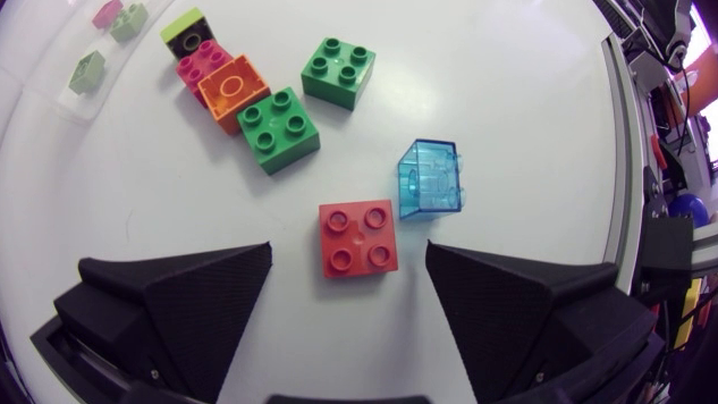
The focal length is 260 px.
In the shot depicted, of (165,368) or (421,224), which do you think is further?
(421,224)

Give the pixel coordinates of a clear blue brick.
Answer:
(430,179)

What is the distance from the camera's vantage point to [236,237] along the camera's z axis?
0.395 ft

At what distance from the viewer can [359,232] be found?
0.358 ft

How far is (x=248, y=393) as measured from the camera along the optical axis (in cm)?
10.6

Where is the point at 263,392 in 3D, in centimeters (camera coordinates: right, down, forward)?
(-5.1, 10.7, 10.7)

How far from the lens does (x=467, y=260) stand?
0.077 meters

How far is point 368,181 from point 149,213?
132 millimetres

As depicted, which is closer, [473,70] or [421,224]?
[421,224]

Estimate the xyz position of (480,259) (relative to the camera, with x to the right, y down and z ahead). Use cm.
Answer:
(3.8, 1.8, 7.2)

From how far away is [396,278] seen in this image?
4.92 inches

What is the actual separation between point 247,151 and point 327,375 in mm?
128

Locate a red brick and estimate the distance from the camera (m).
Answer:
[359, 230], 0.109 m

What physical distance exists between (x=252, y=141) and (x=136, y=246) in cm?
10.3

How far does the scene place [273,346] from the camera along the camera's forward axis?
0.113 m

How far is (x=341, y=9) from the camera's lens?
152 mm

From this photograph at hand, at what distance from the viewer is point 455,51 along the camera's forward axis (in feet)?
0.507

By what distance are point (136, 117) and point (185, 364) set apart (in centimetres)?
17.1

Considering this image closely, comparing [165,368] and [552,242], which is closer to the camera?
[165,368]
